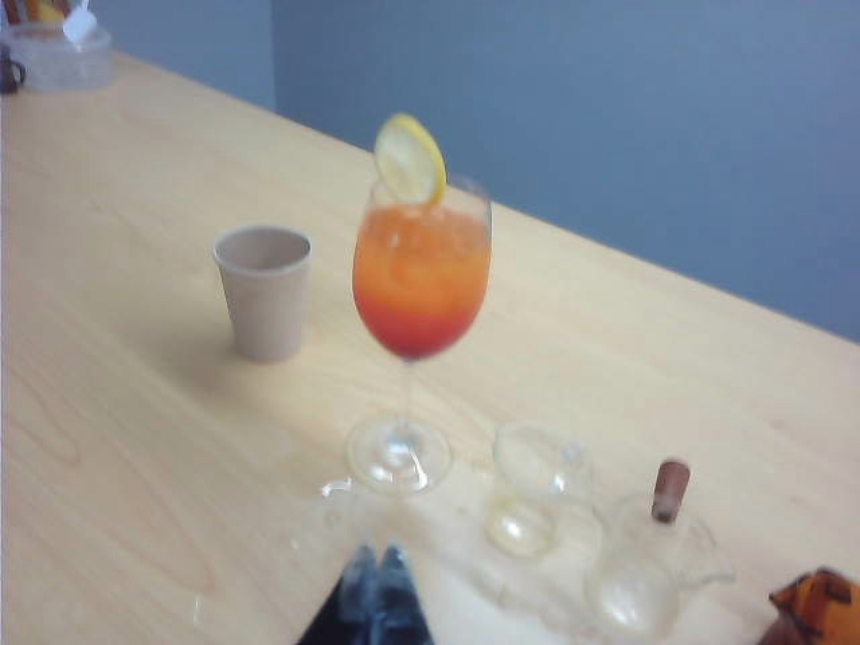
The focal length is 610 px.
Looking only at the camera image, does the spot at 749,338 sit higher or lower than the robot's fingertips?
Higher
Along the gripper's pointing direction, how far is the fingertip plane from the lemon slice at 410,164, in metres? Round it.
0.27
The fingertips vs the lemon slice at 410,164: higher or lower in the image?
Lower
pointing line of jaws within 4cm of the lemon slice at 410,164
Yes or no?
Yes
